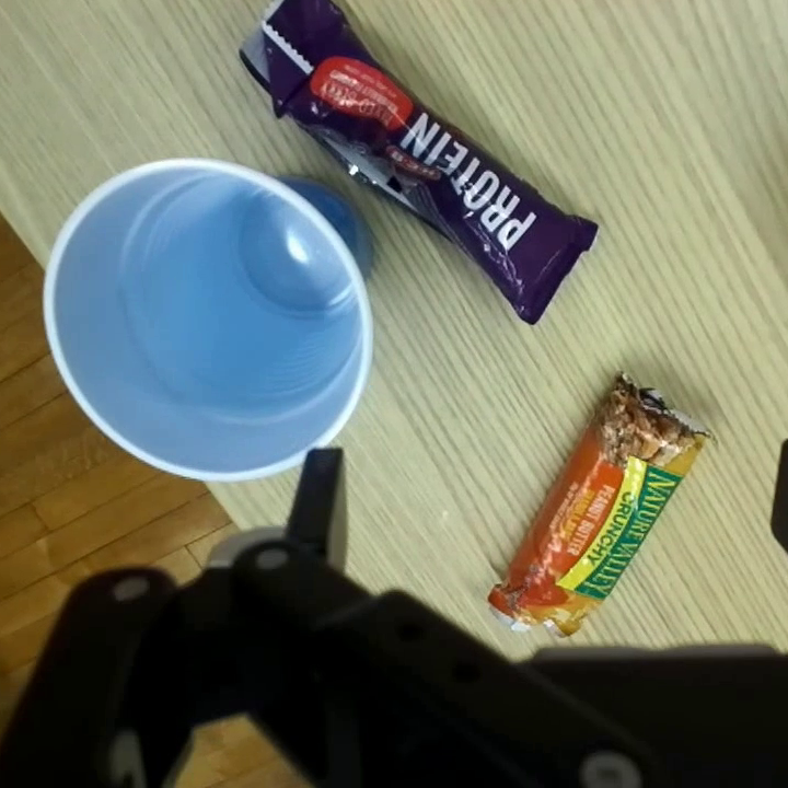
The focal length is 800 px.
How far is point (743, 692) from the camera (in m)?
0.090
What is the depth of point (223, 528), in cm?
127.3
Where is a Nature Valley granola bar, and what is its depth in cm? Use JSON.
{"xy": [601, 514], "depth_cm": 33.0}
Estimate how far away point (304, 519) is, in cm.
12.9
